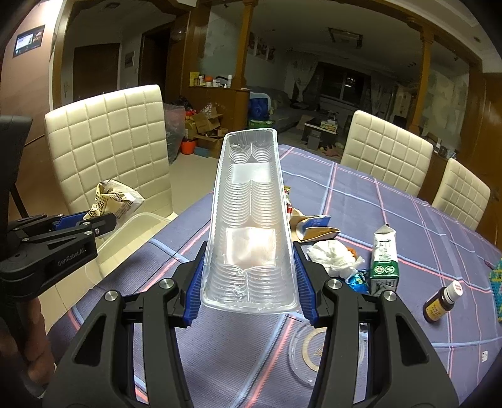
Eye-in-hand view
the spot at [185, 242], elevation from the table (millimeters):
0
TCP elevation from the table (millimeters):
104
